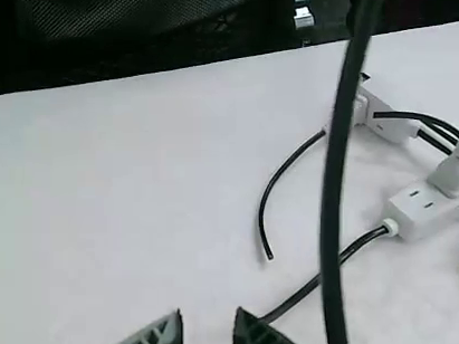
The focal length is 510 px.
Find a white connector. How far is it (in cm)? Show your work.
Location: (420, 210)
Endpoints: (414, 183), (441, 227)
Apparent size = sqrt((441 - 414)**2 + (227 - 183)**2) = 52 px
Real size ~ 2.9 cm
Distance = focal length * real size / apparent size = 510 * 2.9 / 52 = 28.4 cm
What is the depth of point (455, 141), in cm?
30.1
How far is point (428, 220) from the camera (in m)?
0.275
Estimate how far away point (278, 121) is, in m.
0.325
